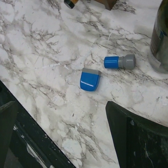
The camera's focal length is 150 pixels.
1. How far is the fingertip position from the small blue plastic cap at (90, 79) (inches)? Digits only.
8.6
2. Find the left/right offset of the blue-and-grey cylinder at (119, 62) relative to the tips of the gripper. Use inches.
4.6 to the right
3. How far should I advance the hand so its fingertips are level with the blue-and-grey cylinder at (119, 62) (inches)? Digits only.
6.6
